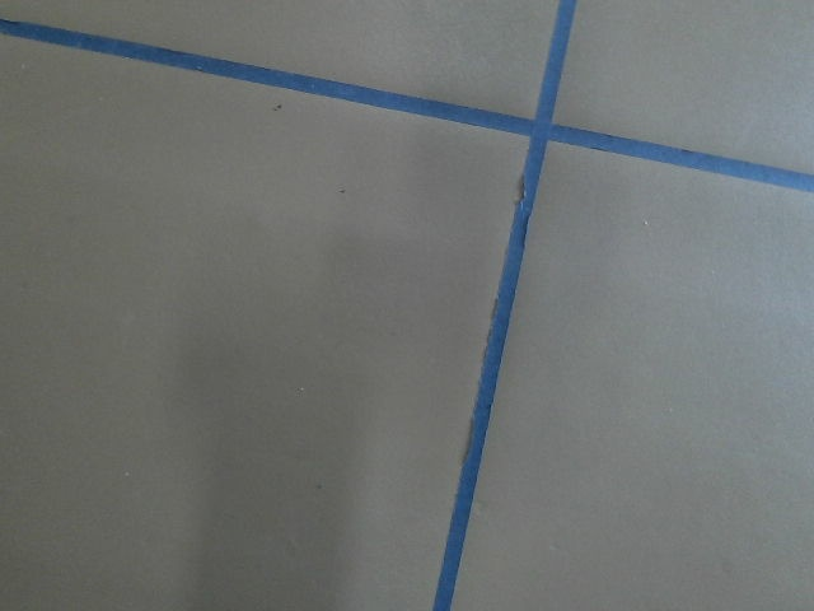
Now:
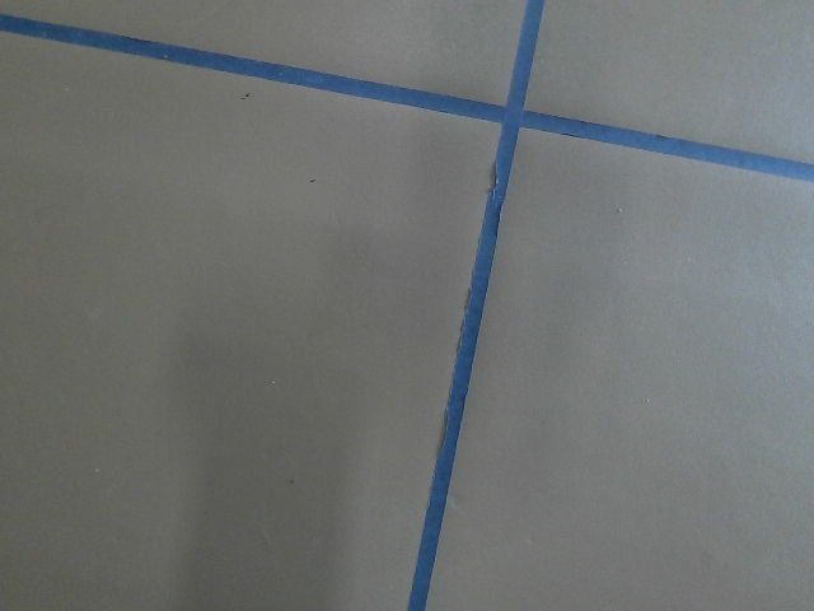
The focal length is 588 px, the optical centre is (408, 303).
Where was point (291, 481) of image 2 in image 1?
[320, 486]
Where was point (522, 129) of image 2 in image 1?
[549, 142]
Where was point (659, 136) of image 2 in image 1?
[684, 151]
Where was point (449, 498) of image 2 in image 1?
[475, 504]
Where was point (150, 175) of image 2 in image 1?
[183, 183]
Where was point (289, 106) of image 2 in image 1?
[320, 117]
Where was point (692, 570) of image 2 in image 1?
[713, 578]
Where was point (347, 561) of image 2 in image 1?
[374, 566]
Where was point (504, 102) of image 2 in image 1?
[532, 116]
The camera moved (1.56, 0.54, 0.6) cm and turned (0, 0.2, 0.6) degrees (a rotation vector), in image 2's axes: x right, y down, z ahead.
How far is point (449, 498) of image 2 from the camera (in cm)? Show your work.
In image 1: (475, 504)
Lens distortion: small
Corrected for the turn = (475, 504) rotated by (0, -0.2, -0.6) degrees = (475, 503)
Parallax in x = 475 − 449 = 26 px
Pixels from centre = 475 − 408 = 67 px
Depth = (focal length × move right − pixels from centre × move ahead) ÷ parallax = (588 × 1.56 − 67 × 0.6) ÷ 26 = (917.28 − 40.2) ÷ 26 = 877.08 ÷ 26 = 33.7 cm
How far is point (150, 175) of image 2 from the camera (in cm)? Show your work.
In image 1: (183, 183)
Lens distortion: small
Corrected for the turn = (183, 183) rotated by (0, -0.2, -0.6) degrees = (179, 185)
Parallax in x = 179 − 150 = 29 px
Pixels from centre = 179 − 408 = -229 px
Depth = (focal length × move right − pixels from centre × move ahead) ÷ parallax = (588 × 1.56 − (-229) × 0.6) ÷ 29 = (917.28 − (-137.4)) ÷ 29 = 1054.68 ÷ 29 = 36.4 cm
